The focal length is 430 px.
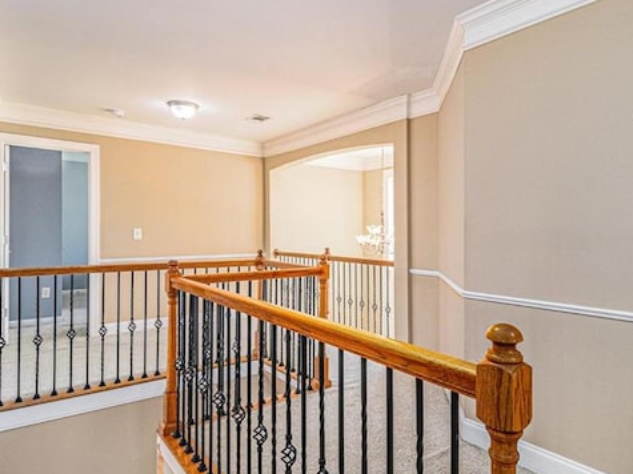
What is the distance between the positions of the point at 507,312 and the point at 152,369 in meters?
2.97

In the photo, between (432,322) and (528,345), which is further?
(432,322)

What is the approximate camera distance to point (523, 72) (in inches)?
83.4

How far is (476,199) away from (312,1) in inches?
53.1

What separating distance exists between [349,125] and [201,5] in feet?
7.52

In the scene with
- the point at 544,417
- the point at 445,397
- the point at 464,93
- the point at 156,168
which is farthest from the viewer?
the point at 156,168

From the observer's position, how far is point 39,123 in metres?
4.36

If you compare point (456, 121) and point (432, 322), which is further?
point (432, 322)

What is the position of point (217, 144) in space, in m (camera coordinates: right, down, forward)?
(-1.20, -1.13, 5.41)

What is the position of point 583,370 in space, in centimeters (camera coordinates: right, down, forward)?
(121, 61, 186)

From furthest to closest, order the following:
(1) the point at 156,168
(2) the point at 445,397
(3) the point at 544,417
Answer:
(1) the point at 156,168 > (2) the point at 445,397 > (3) the point at 544,417

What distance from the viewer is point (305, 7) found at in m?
2.30

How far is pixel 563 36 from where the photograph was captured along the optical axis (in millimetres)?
1966

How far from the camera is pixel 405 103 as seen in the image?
3.73m

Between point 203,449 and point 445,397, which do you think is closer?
point 203,449

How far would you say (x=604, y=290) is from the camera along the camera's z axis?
5.90ft

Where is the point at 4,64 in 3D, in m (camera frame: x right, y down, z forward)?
(-2.19, -1.21, 3.22)

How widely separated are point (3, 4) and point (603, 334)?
339cm

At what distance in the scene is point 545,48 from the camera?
2.03 metres

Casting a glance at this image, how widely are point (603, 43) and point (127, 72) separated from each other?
3.03 m

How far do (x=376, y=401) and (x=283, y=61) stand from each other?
240 centimetres

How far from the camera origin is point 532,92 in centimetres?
208

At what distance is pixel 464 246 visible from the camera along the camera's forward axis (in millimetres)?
2425
